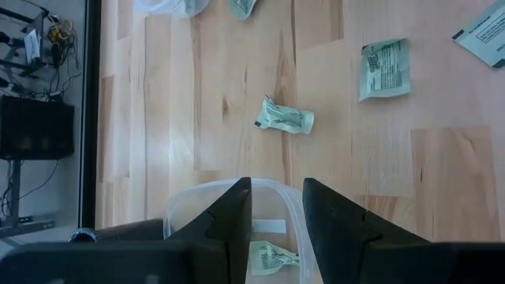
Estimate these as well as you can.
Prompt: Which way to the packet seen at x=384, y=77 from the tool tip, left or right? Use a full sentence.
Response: For alignment with the packet seen at x=384, y=77, the direction of travel is right.

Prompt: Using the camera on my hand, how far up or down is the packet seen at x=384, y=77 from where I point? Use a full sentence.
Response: To line the gripper up with the packet seen at x=384, y=77 in its own frame, it must move 0.038 metres up.

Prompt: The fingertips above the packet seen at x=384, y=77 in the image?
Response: No.

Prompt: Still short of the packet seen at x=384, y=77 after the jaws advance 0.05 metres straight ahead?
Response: Yes

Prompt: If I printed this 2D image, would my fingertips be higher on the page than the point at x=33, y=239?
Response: Yes.

